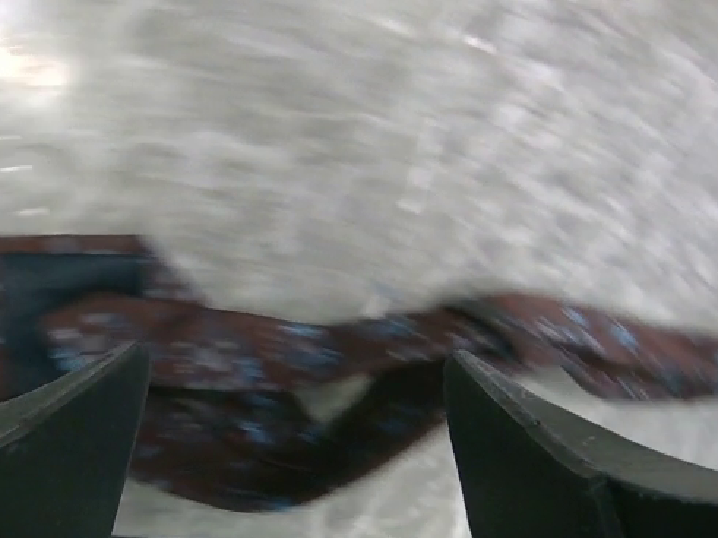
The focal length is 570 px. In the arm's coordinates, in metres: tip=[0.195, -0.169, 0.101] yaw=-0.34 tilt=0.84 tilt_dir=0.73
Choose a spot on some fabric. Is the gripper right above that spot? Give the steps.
Fabric: at (228, 439)
Where the gripper would land: (198, 304)
Error right in the image ≈ 0.009 m
Error up in the image ≈ -0.055 m
Image right, in the arm's axes = (cos(yaw), sin(yaw)) = (cos(-0.34), sin(-0.34)) = (0.943, -0.333)
Image up, in the arm's axes = (-sin(yaw), cos(yaw)) = (0.333, 0.943)
Move = error right × image right + error up × image up = 0.009 × (0.943, -0.333) + (-0.055) × (0.333, 0.943) = (-0.010, -0.055) m
Goal = tip + move = (0.195, -0.169) + (-0.010, -0.055) = (0.185, -0.224) m
Length of the move = √((-0.010)² + (-0.055)²) = 0.056 m
Lined up (within 0.02 m)? 0.056 ≥ 0.02, so no
